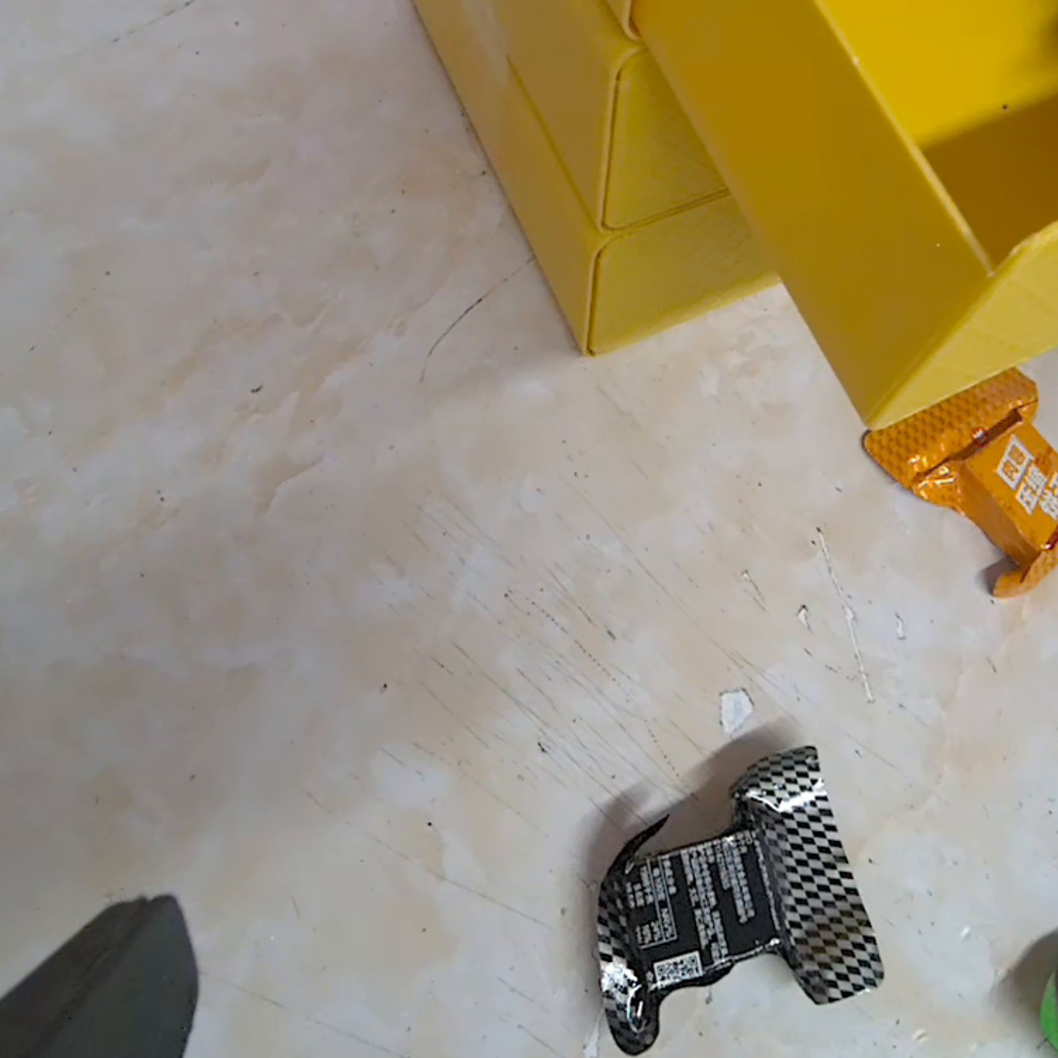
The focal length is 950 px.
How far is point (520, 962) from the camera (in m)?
0.28
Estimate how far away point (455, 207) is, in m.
0.39
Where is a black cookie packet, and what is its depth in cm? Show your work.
Position in the image: (747, 893)
Opposite edges: (596, 944), (850, 863)
Size in the image = sqrt((850 - 596)^2 + (944 - 863)^2) = 267 px
True size: about 8.1 cm
Depth = focal length * true size / size in the image = 950 * 8.1 / 267 = 28.8 cm
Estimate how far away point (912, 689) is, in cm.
32.5
